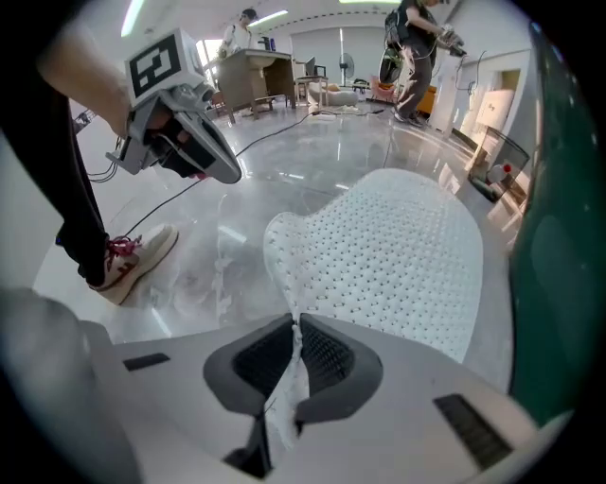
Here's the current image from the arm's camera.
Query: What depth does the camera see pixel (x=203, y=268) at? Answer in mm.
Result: Its depth is about 249 millimetres.
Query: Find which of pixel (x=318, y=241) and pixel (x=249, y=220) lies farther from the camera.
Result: Pixel (x=249, y=220) is deeper.
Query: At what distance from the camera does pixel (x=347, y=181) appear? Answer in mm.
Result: The camera is 367 millimetres from pixel (x=347, y=181).
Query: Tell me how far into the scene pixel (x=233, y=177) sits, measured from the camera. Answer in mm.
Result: It's roughly 164 millimetres from the lens.
